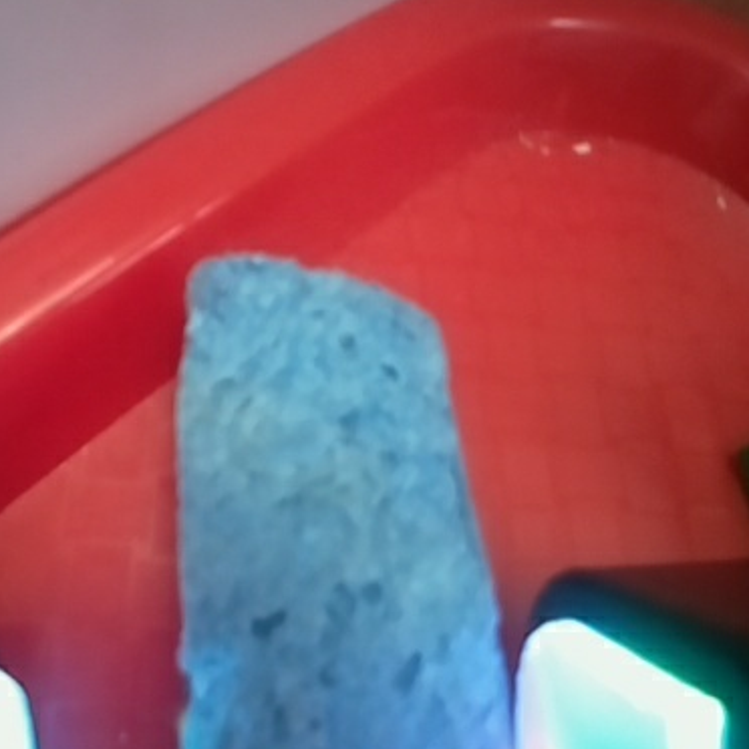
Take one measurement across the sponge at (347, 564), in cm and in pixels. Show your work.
Actual span ≈ 2.6 cm
Opposite edges: (180, 568), (488, 562)
Apparent span = √((488 - 180)² + (568 - 562)²) = 308 px
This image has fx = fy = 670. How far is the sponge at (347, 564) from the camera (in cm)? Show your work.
Distance from the camera = focal length · actual span / apparent span = 670 · 2.6 / 308 = 5.7 cm
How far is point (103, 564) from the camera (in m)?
0.072
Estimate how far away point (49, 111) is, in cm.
6.5
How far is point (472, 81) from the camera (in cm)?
9.1
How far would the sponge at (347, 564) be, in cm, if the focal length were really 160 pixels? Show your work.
Distance from the camera = focal length · actual span / apparent span = 160 · 2.6 / 308 = 1.4 cm
